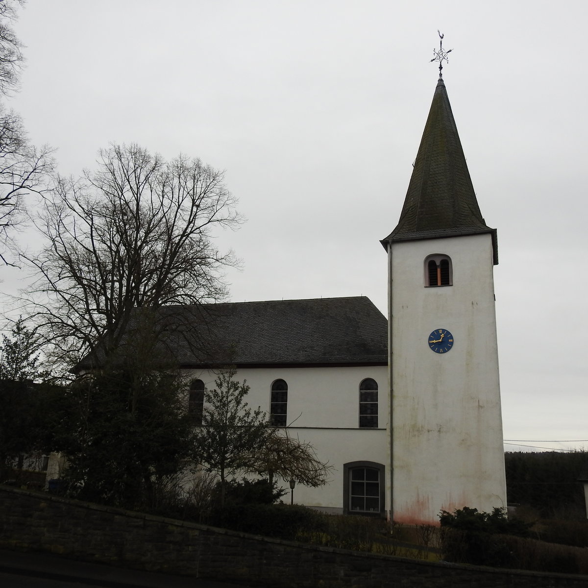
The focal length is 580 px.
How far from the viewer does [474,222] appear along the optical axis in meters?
21.8

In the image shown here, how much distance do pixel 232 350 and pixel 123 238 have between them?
25.8 ft

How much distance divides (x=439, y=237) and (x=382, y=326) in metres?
4.59

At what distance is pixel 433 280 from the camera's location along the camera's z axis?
21484 millimetres

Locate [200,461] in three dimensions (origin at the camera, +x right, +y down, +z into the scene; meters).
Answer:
(-2.15, 3.84, 13.34)

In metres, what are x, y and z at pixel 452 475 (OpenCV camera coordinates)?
(5.13, 5.86, 18.88)

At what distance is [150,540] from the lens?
1073 centimetres

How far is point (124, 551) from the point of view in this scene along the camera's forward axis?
10.7 m

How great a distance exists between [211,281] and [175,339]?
636 cm

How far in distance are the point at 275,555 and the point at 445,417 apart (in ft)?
33.8

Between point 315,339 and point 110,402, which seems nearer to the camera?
point 110,402

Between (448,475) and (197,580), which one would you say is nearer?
(197,580)

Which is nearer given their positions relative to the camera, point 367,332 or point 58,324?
point 58,324

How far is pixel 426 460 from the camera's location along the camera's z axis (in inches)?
758

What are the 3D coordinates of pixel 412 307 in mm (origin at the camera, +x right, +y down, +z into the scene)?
(4314, 489, 21172)

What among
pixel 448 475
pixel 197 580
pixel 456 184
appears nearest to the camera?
pixel 197 580

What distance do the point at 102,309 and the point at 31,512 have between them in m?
10.5

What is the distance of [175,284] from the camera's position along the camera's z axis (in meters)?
20.8

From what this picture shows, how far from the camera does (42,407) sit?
496 inches

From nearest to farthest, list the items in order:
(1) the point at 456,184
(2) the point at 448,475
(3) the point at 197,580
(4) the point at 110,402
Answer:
(3) the point at 197,580
(4) the point at 110,402
(2) the point at 448,475
(1) the point at 456,184

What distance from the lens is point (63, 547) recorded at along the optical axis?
1069 centimetres

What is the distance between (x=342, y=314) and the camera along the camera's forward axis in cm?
2567

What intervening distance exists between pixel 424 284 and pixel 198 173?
998 centimetres
